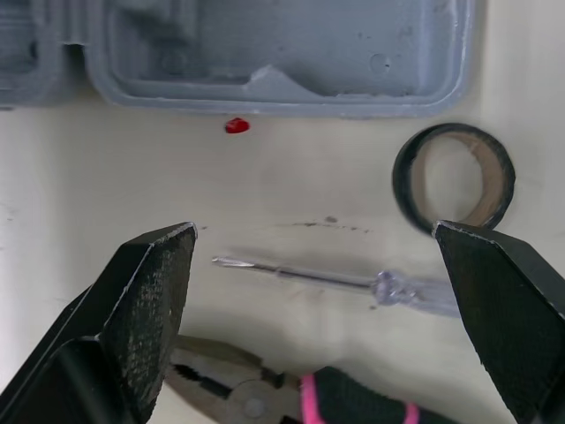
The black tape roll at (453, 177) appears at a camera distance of 13.1 cm.
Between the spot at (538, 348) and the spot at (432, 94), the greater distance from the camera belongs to the spot at (432, 94).
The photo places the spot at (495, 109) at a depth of 12.7 cm.
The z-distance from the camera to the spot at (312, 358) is 14.1 cm.
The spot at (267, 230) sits 13.5 cm from the camera.
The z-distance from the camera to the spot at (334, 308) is 13.9 cm.
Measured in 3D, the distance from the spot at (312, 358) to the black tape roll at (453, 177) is 9.0 cm.
